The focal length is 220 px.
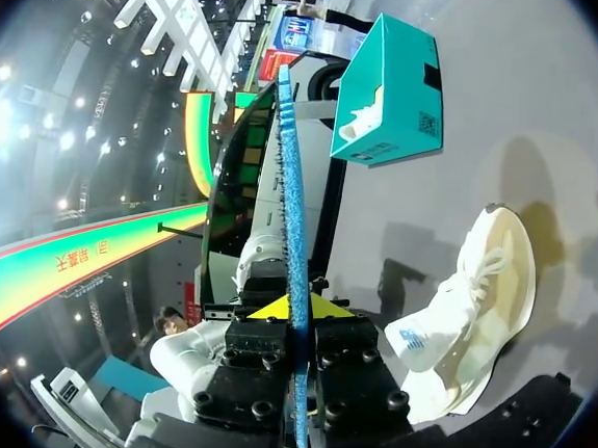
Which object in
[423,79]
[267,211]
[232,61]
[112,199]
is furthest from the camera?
[232,61]

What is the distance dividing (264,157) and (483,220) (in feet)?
8.280

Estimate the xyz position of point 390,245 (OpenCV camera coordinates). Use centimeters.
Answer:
(22.1, 5.4, 50.0)

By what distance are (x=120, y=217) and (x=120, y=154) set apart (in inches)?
64.34

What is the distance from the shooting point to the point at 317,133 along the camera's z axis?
247.3 centimetres

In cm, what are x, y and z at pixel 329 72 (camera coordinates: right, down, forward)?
(39.1, -194.3, 232.6)

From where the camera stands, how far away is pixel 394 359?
1.217 feet

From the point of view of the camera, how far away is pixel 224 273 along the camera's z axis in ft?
8.678

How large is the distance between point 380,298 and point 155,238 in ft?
21.530

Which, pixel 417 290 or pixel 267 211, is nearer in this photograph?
pixel 417 290

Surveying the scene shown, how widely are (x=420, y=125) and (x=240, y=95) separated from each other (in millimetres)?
6821

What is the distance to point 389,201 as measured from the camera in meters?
0.536

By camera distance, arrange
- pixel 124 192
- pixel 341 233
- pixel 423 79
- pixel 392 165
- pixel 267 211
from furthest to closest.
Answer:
pixel 124 192, pixel 267 211, pixel 341 233, pixel 392 165, pixel 423 79

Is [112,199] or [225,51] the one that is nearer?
[112,199]

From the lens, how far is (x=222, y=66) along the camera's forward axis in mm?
5613

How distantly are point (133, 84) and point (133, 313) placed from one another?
20.242ft

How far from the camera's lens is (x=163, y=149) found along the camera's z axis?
5.434 meters

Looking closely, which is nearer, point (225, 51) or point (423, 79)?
point (423, 79)

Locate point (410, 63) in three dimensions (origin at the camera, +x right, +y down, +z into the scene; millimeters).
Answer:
(217, -308, 302)

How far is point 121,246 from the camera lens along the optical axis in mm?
4240

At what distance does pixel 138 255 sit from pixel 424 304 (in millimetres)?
6638

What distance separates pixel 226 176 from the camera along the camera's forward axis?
2525 millimetres

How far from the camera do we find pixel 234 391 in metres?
0.051
